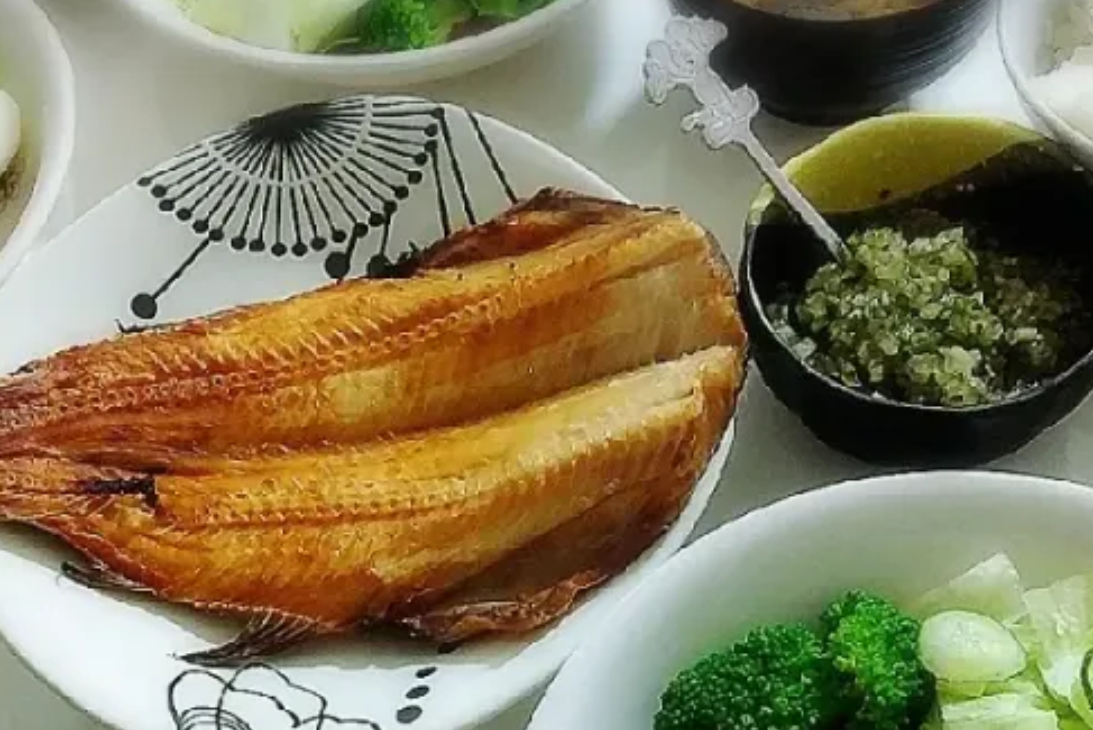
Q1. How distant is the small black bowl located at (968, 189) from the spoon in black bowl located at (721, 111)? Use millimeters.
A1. It comes to 70 mm.

